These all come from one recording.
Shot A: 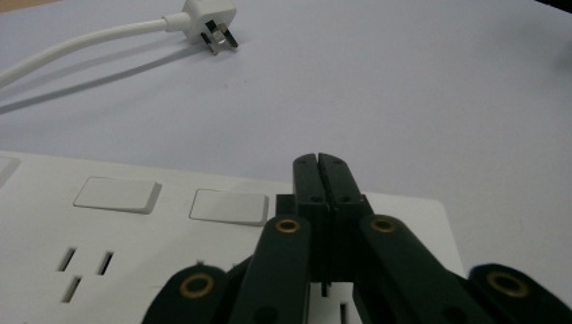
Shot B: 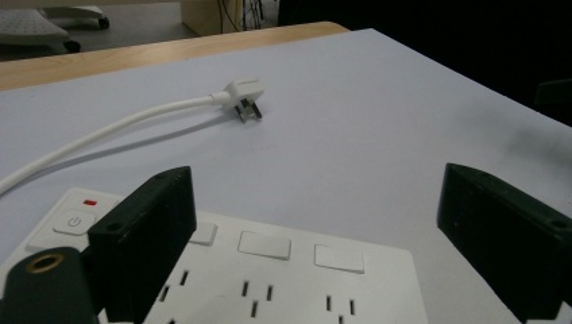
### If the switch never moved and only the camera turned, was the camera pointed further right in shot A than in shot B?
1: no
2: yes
2: yes

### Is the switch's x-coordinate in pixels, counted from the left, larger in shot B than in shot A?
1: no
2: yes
2: yes

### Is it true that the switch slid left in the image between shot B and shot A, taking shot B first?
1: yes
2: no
1: yes

